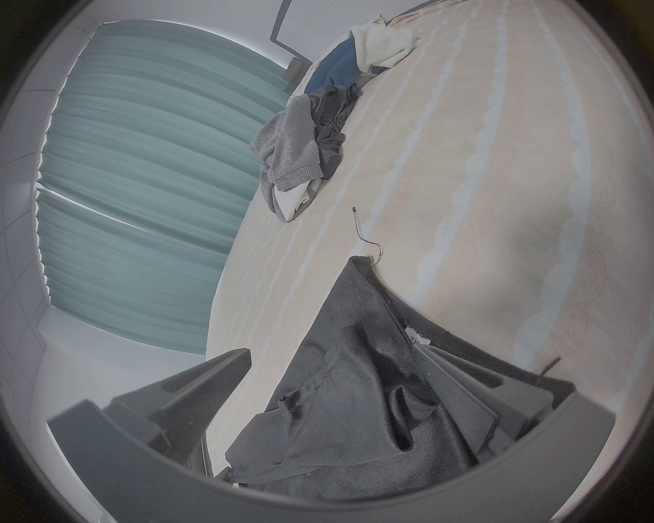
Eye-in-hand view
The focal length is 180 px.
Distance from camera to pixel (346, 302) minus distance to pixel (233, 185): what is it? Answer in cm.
Approximately -113.1 cm.
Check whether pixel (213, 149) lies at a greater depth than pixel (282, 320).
Yes.
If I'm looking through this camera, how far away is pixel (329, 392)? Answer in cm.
Approximately 12.6 cm.
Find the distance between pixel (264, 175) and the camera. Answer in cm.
Approximately 35.5 cm.
